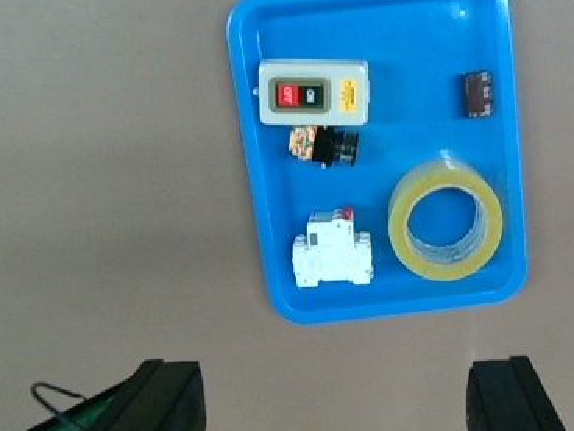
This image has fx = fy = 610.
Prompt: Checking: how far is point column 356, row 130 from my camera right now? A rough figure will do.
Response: approx. 602 millimeters

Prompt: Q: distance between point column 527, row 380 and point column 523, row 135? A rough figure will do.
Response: approx. 453 millimeters

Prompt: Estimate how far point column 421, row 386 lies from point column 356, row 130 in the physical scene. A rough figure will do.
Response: approx. 299 millimeters

